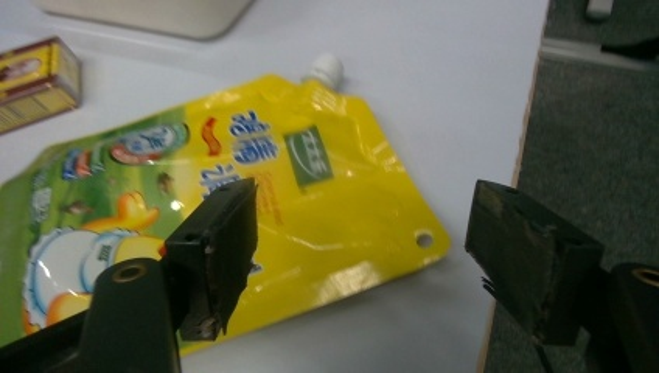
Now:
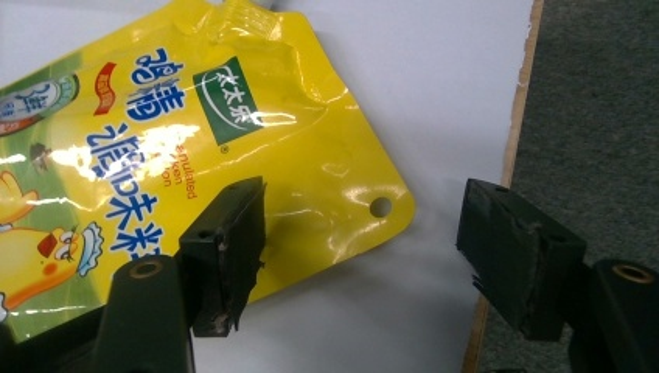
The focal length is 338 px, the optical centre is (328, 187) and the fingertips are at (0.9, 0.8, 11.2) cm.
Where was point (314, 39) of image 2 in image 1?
[372, 117]
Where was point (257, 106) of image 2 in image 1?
[330, 162]
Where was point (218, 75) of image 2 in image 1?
[303, 137]
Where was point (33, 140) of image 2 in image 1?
[160, 170]
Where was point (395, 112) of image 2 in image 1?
[430, 178]
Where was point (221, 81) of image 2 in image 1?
[305, 141]
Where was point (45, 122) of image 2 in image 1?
[169, 157]
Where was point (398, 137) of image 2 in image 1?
[433, 196]
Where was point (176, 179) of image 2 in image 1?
[266, 210]
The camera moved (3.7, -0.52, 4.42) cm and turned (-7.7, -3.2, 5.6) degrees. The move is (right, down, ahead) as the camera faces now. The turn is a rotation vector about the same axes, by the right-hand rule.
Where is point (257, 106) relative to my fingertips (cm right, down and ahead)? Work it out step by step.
Same point in image 1: (330, 162)
Lens distortion: small
With the camera's turn undone = (330, 162) rotated by (7.7, 3.2, -5.6) degrees = (344, 115)
Shift in x = 344 - 257 = 87 px
Pixels from centre = 344 - 328 = 16 px
Depth = (focal length · move right - pixels from centre · move ahead) / shift = (338 · 3.7 - 16 · 4.42) / 87 = (1250.6 - 70.72) / 87 = 1179.88 / 87 = 13.6 cm
Right of the camera = (x - centre x) · depth / focal length = (257 - 328) · 13.6 / 338 = -2.9 cm
Down from the camera = (y - centre y) · depth / focal length = (106 - 187) · 13.6 / 338 = -3.3 cm
From the fingertips = (right, down, depth) - fingertips = (-2.9, -3.3, 13.6) - (0.9, 0.8, 11.2) = (-3.8, -4.1, 2.4) cm
Would closing now pinch that exact spot? no
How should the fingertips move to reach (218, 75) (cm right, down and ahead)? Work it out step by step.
Same point in image 1: (303, 137)
Lens distortion: small
With the camera's turn undone = (303, 137) rotated by (7.7, 3.2, -5.6) degrees = (314, 91)
Shift in x = 314 - 218 = 96 px
Pixels from centre = 314 - 328 = -14 px
Depth = (focal length · move right - pixels from centre · move ahead) / shift = (338 · 3.7 - (-14) · 4.42) / 96 = (1250.6 - (-61.88)) / 96 = 1312.48 / 96 = 13.7 cm
Right of the camera = (x - centre x) · depth / focal length = (218 - 328) · 13.7 / 338 = -4.5 cm
Down from the camera = (y - centre y) · depth / focal length = (75 - 187) · 13.7 / 338 = -4.5 cm
From the fingertips = (right, down, depth) - fingertips = (-4.5, -4.5, 13.7) - (0.9, 0.8, 11.2) = (-5.4, -5.3, 2.5) cm
Would closing now pinch that exact spot? no
